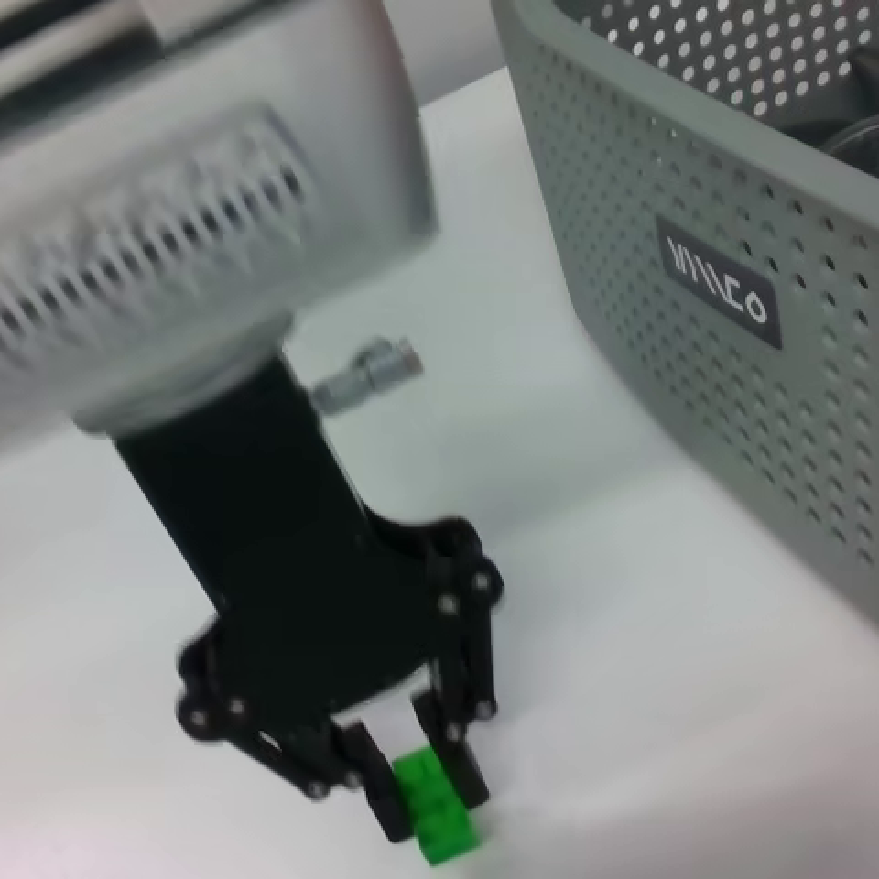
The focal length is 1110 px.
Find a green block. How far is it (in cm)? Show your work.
Pixel: (440, 819)
Edges: (410, 814), (456, 796)
Size in the image = sqrt((456 - 410)^2 + (814 - 796)^2) = 49 px
Physical size: about 1.4 cm
Depth = focal length * physical size / size in the image = 1110 * 1.4 / 49 = 31.7 cm
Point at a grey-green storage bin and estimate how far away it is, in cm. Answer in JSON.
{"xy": [656, 101], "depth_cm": 27.4}
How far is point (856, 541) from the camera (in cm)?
30.0
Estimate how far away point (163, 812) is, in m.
0.36
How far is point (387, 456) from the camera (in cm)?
44.5
